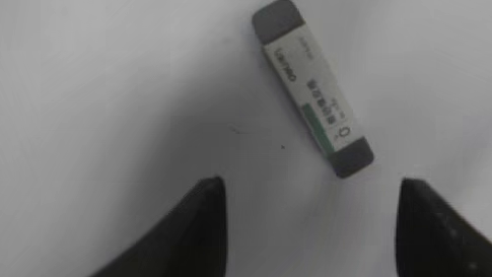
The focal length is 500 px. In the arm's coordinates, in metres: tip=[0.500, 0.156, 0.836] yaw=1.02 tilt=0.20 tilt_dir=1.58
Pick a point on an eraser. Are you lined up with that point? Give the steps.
Eraser: pixel (292, 51)
Going straight down, the gripper lands at: (279, 137)
Error right in the image ≈ 0.003 m
Error up in the image ≈ 0.033 m
Image right, in the arm's axes = (cos(yaw), sin(yaw)) = (cos(1.02), sin(1.02)) = (0.523, 0.852)
Image up, in the arm's axes = (-sin(yaw), cos(yaw)) = (-0.852, 0.523)
Move = error right × image right + error up × image up = 0.003 × (0.523, 0.852) + 0.033 × (-0.852, 0.523) = (-0.027, 0.020) m
New position = tip + move = (0.500, 0.156) + (-0.027, 0.020) = (0.473, 0.176) m
Length of the move = √((-0.027)² + 0.020²) = 0.034 m
Lined up (within 0.02 m)? 0.034 ≥ 0.02, so no
